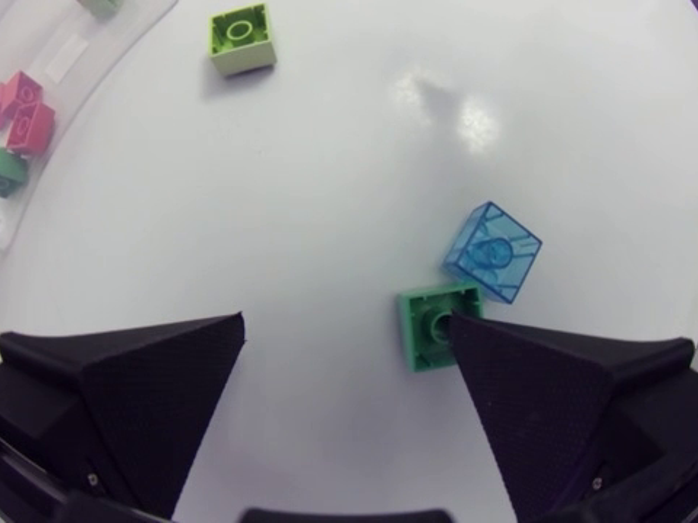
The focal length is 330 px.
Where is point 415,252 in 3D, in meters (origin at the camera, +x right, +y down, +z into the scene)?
(0.030, -0.004, 0.147)

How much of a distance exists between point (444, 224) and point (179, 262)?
128 millimetres

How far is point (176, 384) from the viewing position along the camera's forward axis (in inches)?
2.62

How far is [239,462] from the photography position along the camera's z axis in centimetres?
14.2

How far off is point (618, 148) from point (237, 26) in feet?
0.792

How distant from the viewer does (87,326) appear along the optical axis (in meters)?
0.142

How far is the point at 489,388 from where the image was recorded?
0.082m

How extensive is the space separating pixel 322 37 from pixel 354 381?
17.9 centimetres

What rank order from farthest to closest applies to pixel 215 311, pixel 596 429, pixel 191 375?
pixel 215 311 > pixel 191 375 > pixel 596 429

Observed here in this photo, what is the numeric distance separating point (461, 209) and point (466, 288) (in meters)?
0.041

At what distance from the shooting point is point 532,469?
0.187ft

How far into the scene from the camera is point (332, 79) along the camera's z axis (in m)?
0.150

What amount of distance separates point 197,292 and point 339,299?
68mm

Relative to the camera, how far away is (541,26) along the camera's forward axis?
15.5cm

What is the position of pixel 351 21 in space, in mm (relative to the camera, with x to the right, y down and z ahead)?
(2, -136, 151)

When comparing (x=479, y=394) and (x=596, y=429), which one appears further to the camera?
(x=479, y=394)

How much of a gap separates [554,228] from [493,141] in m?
0.056

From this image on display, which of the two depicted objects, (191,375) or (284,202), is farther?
(284,202)

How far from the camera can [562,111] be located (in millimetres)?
152

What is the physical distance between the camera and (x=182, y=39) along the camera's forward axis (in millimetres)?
149

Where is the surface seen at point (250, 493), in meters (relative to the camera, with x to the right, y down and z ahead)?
(-0.052, 0.127, 0.141)

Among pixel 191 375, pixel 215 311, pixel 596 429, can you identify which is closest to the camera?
pixel 596 429
